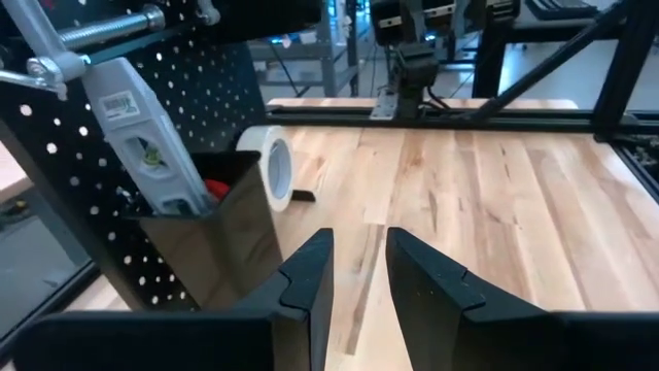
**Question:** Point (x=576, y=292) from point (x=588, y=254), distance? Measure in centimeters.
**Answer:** approx. 6.8 cm

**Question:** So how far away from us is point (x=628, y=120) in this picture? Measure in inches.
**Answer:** approx. 24.0 in

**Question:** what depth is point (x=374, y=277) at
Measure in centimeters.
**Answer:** approx. 40.1 cm

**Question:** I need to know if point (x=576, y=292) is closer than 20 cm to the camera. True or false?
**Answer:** false

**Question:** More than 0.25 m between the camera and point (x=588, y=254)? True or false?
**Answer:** true

